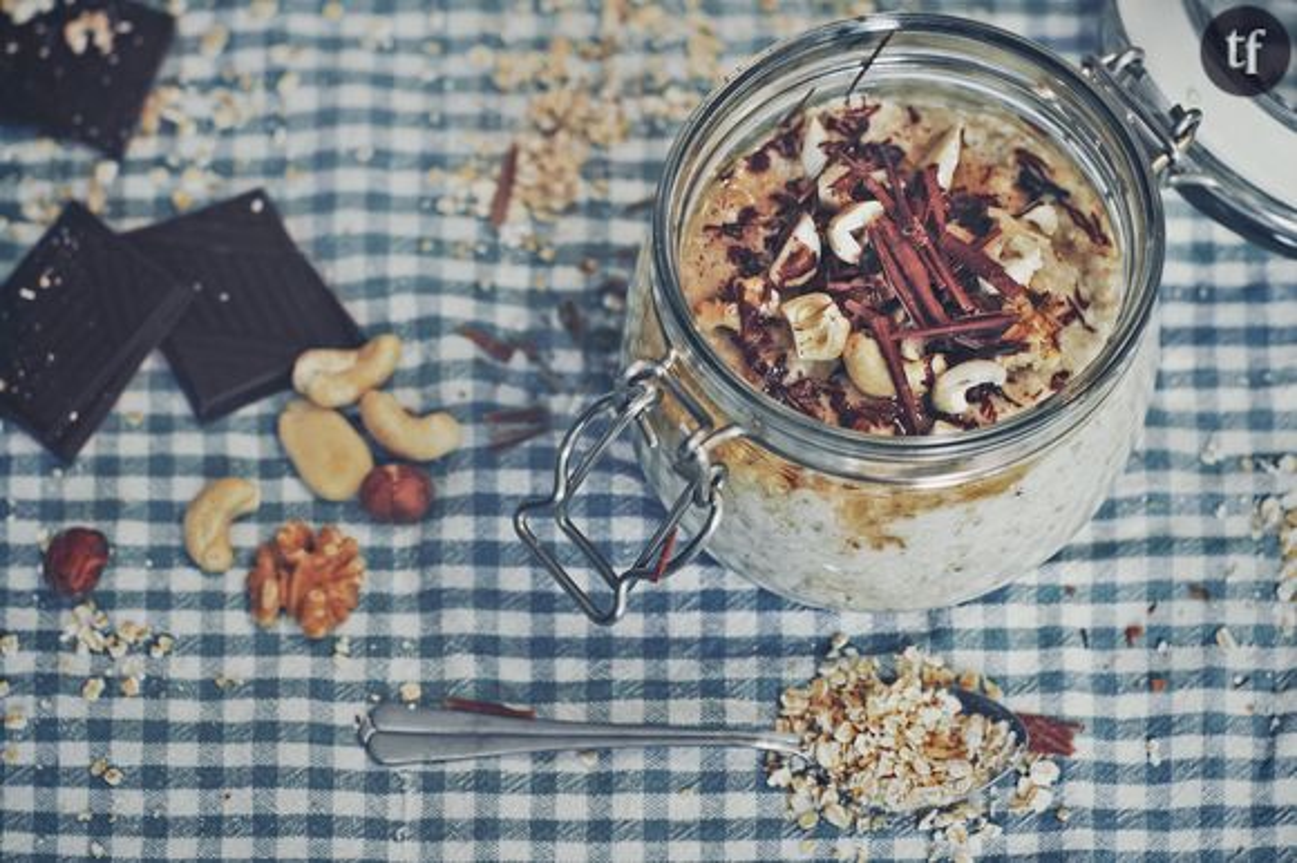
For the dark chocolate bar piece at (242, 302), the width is 3.8 cm.
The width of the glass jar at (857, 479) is 10.1 cm.
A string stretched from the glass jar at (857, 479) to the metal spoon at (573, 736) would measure 10.8 cm.
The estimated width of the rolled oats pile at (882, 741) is 3.5 cm.
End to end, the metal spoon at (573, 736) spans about 13.9 cm.
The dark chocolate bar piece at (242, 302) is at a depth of 55.3 cm.
